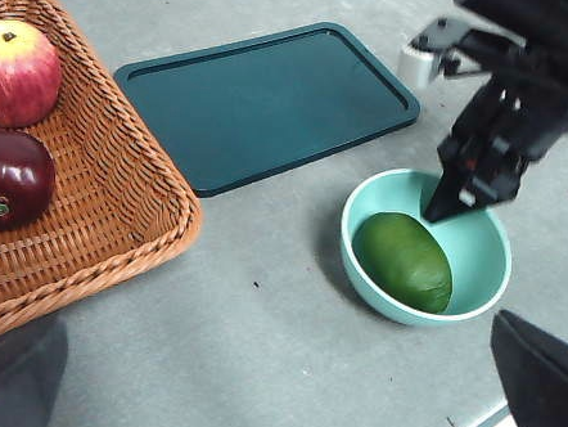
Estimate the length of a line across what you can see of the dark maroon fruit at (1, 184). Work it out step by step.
Real size ≈ 6.5 cm
Opposite edges: (1, 130), (1, 230)
Apparent size = 230 - 130 = 100 px
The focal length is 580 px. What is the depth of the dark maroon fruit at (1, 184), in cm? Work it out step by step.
Depth = focal length * real size / apparent size = 580 * 6.5 / 100 = 37.7 cm
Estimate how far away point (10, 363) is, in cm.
10.1
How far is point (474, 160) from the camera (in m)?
0.420
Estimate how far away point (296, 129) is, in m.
0.531
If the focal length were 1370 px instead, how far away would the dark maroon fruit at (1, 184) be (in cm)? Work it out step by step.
Depth = focal length * real size / apparent size = 1370 * 6.5 / 100 = 89.0 cm
